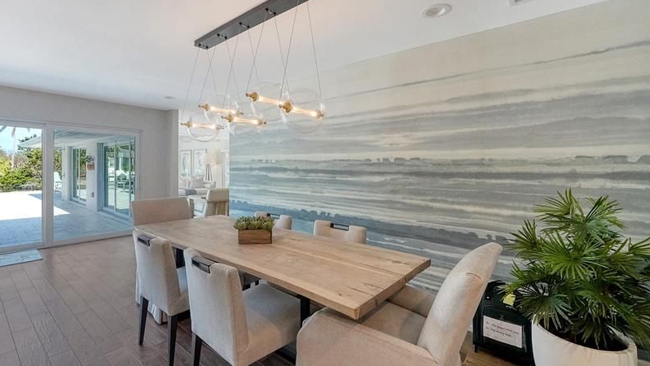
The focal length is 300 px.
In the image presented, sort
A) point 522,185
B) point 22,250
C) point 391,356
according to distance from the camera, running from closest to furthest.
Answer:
point 391,356 → point 522,185 → point 22,250

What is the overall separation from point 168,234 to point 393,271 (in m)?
1.88

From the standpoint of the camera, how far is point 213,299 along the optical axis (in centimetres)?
156

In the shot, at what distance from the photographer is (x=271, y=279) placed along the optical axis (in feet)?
5.29

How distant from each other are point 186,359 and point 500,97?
10.3 ft

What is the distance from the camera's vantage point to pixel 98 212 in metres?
5.63

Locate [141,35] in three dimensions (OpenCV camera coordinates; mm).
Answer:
(-1673, -1342, 2461)

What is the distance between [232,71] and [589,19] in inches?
131

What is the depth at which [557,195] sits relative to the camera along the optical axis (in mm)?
2371

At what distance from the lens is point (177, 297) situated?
6.56 ft

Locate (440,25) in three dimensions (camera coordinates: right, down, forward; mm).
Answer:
(939, -1312, 2443)

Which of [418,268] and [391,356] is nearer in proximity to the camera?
[391,356]

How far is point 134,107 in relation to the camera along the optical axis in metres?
5.57

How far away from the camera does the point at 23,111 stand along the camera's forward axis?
418 centimetres

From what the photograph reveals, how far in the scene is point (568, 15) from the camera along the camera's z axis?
2.23 metres

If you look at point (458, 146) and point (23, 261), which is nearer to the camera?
point (458, 146)

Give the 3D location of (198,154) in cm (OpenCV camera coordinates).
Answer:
(-532, -123, 1183)

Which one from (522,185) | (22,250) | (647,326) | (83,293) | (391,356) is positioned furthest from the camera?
(22,250)

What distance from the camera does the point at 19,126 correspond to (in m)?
4.23

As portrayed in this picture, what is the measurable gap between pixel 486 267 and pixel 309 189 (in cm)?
269

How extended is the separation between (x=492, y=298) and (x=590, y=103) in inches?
61.1

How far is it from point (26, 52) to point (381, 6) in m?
3.56

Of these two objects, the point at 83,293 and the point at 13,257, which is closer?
the point at 83,293
